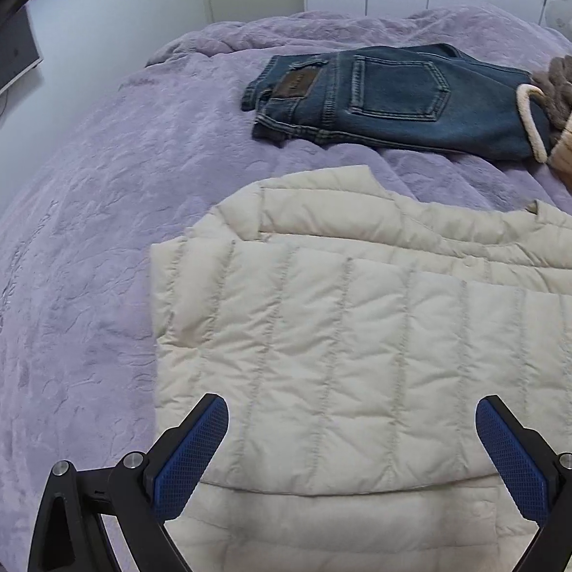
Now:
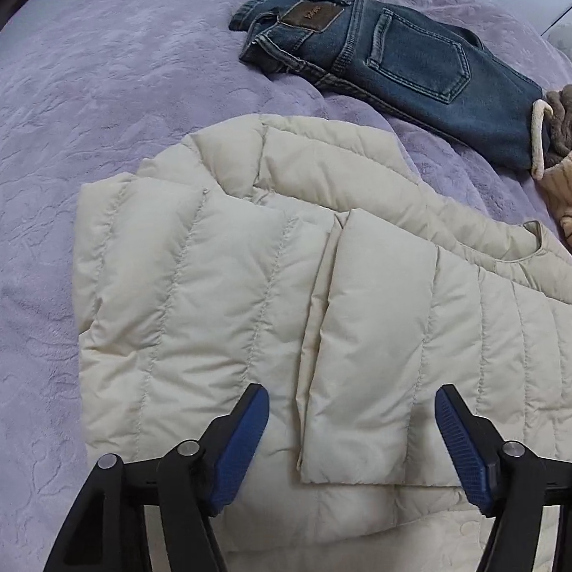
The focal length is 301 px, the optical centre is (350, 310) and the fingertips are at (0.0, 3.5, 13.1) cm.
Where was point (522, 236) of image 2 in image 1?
[519, 218]
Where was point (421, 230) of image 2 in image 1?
[397, 236]
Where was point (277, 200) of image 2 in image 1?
[277, 238]
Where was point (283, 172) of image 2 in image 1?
[278, 218]
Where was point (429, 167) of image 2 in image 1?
[421, 182]
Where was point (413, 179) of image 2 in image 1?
[389, 197]
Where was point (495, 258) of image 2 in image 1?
[488, 244]
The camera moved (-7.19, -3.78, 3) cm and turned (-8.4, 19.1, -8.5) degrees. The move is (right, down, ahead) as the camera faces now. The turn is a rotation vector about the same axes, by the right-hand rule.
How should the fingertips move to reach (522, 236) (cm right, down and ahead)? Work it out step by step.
Same point in image 1: (519, 218)
Lens distortion: noticeable, but triangulation still works here
With the camera's turn undone = (519, 218) rotated by (8.4, -19.1, 8.5) degrees = (423, 200)
Parallax in x = 423 − 522 = -99 px
Pixels from centre = 423 − 350 = 73 px
Depth = (focal length × move right − pixels from centre × move ahead) / parallax = (301 × (-7.19) − 73 × 3) / (-99) = (-2164.19 − 219) / (-99) = -2383.19 / (-99) = 24.1 cm
Right of the camera ≈ 16.0 cm
Down from the camera ≈ -6.9 cm
From the fingertips = (right, down, depth) − fingertips = (16.0, -6.9, 24.1) − (0.0, 3.5, 13.1) = (16.0, -10.4, 11.0) cm
Between the fingers? no
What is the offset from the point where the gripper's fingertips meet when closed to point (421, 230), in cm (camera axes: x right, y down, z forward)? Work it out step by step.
Same point in image 1: (397, 236)
Lens distortion: small
With the camera's turn undone = (397, 236) rotated by (8.4, -19.1, 8.5) degrees = (310, 188)
Parallax in x = 310 − 421 = -111 px
Pixels from centre = 310 − 350 = -40 px
Depth = (focal length × move right − pixels from centre × move ahead) / parallax = (301 × (-7.19) − (-40) × 3) / (-111) = (-2164.19 − (-120)) / (-111) = -2044.19 / (-111) = 18.4 cm
Right of the camera ≈ 4.5 cm
Down from the camera ≈ -5.1 cm
From the fingertips = (right, down, depth) − fingertips = (4.5, -5.1, 18.4) − (0.0, 3.5, 13.1) = (4.5, -8.6, 5.3) cm
Between the fingers? no
